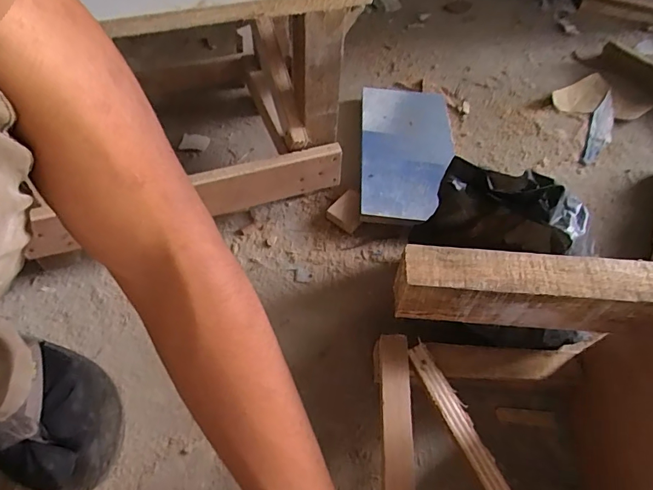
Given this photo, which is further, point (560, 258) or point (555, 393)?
point (555, 393)

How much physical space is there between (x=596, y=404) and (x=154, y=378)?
0.439 m

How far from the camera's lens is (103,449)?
40.5 centimetres

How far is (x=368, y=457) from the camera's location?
42.4 cm

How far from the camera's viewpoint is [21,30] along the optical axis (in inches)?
5.99

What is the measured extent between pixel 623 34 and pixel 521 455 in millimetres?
851

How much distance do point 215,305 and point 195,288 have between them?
1.5cm

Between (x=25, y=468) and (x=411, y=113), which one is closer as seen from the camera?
(x=25, y=468)

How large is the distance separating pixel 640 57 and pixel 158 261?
3.176ft

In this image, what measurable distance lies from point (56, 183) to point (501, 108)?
2.321ft

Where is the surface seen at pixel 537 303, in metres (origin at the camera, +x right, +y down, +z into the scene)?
(0.138, 0.038, 0.287)

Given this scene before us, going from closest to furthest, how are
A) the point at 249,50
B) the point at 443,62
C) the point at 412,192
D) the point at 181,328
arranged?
the point at 181,328 < the point at 412,192 < the point at 249,50 < the point at 443,62

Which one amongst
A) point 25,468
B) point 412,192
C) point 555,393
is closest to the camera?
point 25,468

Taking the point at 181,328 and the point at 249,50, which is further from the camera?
the point at 249,50

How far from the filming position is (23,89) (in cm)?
15.9

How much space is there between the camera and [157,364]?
47.7cm

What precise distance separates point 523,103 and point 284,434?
0.689m

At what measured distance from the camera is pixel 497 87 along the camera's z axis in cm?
76.1

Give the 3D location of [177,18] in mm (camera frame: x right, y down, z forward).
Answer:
(-121, -185, 359)

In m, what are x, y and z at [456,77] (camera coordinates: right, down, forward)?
(0.232, -0.300, 0.787)

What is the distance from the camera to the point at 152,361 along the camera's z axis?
1.571 feet

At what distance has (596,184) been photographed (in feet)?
2.107

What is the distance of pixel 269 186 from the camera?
51.7cm
